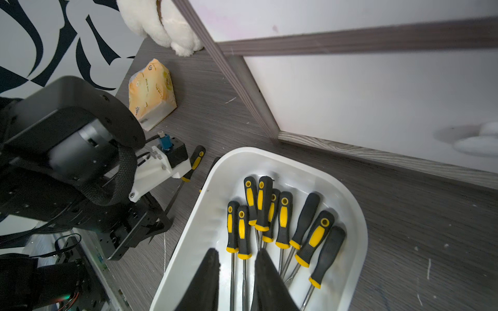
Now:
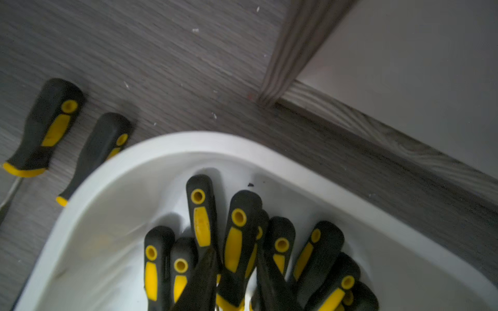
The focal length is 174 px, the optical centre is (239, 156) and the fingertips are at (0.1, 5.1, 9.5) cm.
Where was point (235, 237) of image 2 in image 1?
[260, 193]
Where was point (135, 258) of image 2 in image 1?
[223, 216]
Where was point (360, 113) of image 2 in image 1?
[313, 138]
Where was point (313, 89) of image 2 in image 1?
[289, 132]
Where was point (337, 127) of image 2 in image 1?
[305, 145]
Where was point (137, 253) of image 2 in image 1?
[224, 213]
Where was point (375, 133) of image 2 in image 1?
[322, 144]
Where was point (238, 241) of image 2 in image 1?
[261, 195]
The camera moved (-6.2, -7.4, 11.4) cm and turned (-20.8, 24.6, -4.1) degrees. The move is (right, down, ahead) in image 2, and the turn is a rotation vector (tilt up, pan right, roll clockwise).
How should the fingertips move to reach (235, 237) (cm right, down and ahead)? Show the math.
Same point in image 1: (260, 193)
Lens distortion: small
With the camera's turn undone = (260, 193) rotated by (20.8, -24.6, 4.1) degrees = (182, 127)
Shift in y = 127 - 237 = -110 px
Pixels from centre = 127 - 156 = -29 px
Depth = (focal length * move down - pixels from centre * move ahead) / shift = (174 * (-7.4) - (-29) * 11.4) / (-110) = (-1287.6 - (-330.6)) / (-110) = -957 / (-110) = 8.7 cm
Right of the camera: about -0.2 cm
Down from the camera: about 3.8 cm
Offset = (right, down, depth) - fingertips = (-0.2, 3.8, 8.7) - (0.1, 5.1, 9.5) = (-0.3, -1.3, -0.8) cm
Between the fingers? maybe
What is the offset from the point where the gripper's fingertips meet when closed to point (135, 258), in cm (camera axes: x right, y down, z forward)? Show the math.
Same point in image 1: (223, 216)
Lens distortion: small
With the camera's turn undone = (223, 216) rotated by (20.8, -24.6, 4.1) degrees = (139, 149)
Shift in y = 149 - 258 = -109 px
Pixels from centre = 149 - 156 = -7 px
Depth = (focal length * move down - pixels from centre * move ahead) / shift = (174 * (-7.4) - (-7) * 11.4) / (-109) = (-1287.6 - (-79.8)) / (-109) = -1207.8 / (-109) = 11.1 cm
Right of the camera: about -6.6 cm
Down from the camera: about 6.0 cm
Offset = (right, down, depth) - fingertips = (-6.6, 6.0, 11.1) - (0.1, 5.1, 9.5) = (-6.7, 0.9, 1.6) cm
Between the fingers? no
